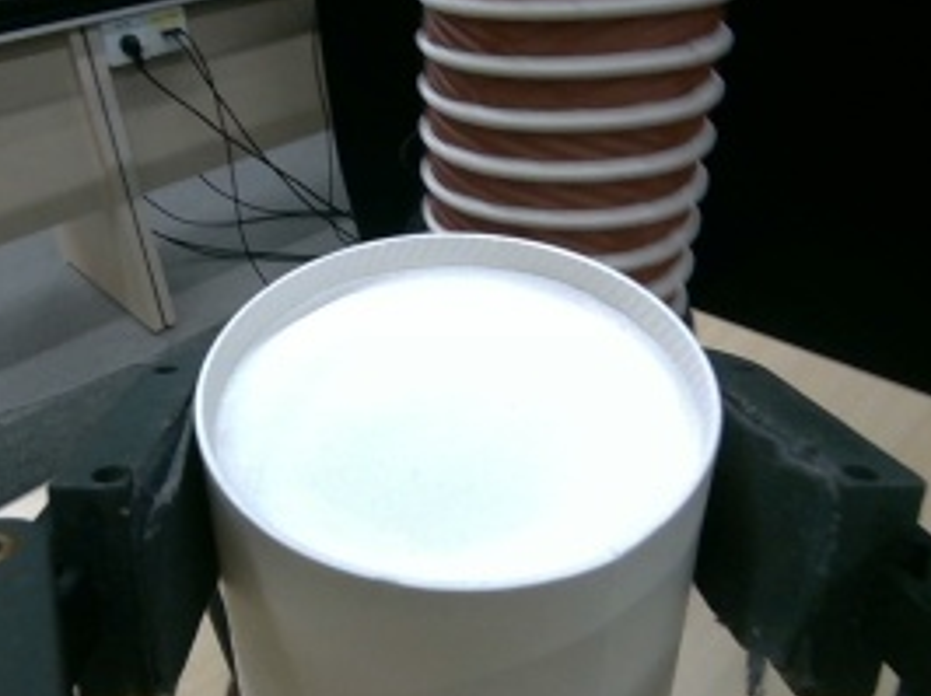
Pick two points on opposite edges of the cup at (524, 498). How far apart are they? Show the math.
Real span ≈ 4.9 cm
Edges: (211, 498), (705, 498)
Span in the image = 705 - 211 = 494 px
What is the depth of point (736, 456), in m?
0.084
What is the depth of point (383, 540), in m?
0.073
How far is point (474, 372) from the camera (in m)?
0.089
